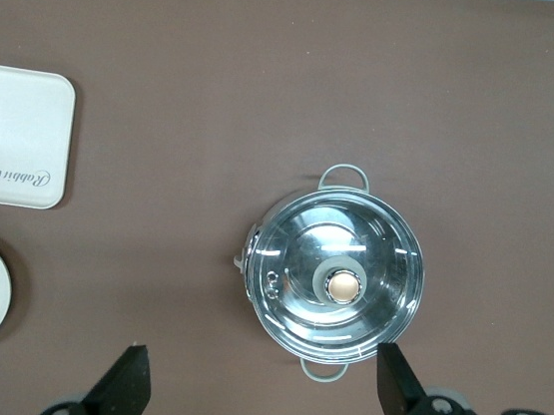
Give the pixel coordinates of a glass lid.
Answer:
[334,284]

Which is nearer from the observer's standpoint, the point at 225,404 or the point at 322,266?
the point at 322,266

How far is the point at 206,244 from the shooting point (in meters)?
0.652

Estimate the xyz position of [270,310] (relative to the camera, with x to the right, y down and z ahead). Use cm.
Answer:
(-1.0, 14.9, 55.5)

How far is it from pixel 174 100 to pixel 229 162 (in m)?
0.136

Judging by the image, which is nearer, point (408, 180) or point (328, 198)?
point (328, 198)

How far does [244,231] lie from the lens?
2.139ft

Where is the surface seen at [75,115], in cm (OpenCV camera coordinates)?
(-33.0, -15.1, 64.0)

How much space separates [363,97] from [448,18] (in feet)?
0.651

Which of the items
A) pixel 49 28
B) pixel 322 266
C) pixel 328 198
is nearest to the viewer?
pixel 322 266

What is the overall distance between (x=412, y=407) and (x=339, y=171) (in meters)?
0.558

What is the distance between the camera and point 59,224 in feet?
2.123

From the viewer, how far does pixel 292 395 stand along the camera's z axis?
0.663 meters

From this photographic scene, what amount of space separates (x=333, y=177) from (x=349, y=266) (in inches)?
7.87

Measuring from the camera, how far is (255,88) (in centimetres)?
64.3

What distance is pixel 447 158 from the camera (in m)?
0.652

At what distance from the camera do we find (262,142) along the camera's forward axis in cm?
64.7

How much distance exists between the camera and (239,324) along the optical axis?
2.158 feet
